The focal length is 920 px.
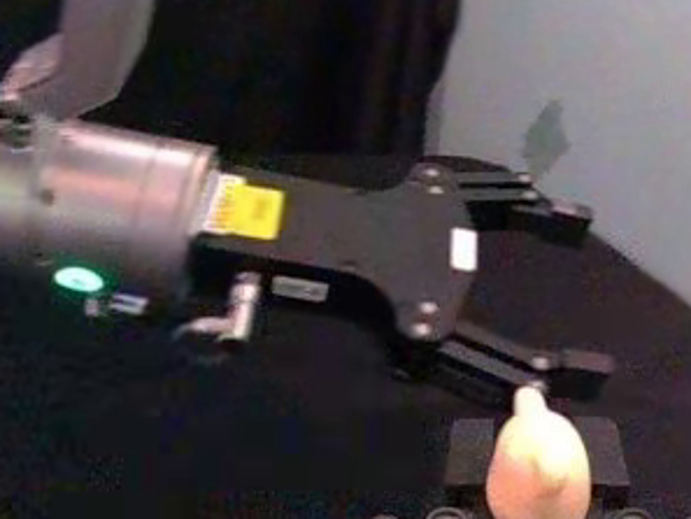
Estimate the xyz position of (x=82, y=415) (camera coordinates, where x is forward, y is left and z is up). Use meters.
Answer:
(0.454, 0.118, -0.070)

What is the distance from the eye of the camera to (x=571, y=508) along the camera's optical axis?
14.2 centimetres

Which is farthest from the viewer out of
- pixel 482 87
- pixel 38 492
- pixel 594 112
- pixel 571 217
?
pixel 482 87

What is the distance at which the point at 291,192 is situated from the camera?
0.339 metres

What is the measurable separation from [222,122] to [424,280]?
2.212ft

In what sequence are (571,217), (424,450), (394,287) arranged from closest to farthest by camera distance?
(394,287)
(571,217)
(424,450)

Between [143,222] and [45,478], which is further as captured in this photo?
[45,478]

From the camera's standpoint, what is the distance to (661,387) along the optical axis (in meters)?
0.514

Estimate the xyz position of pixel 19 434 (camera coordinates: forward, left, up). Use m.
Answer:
(0.439, 0.140, -0.075)

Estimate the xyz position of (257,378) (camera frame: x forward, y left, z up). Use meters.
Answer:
(0.490, 0.043, -0.059)

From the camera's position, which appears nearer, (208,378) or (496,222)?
(496,222)

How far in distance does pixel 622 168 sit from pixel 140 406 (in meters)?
0.409

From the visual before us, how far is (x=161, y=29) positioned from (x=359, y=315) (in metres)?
0.647

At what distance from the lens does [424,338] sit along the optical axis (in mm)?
304

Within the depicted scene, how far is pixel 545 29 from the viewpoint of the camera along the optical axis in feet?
2.557

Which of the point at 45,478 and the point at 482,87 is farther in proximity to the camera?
the point at 482,87

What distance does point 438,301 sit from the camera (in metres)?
0.313

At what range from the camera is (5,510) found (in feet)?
1.297

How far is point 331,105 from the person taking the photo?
99.0cm

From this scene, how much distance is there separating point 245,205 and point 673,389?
301mm

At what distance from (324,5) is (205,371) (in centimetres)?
54.8

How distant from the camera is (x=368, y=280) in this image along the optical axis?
1.041 ft

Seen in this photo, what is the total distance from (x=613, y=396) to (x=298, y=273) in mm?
252
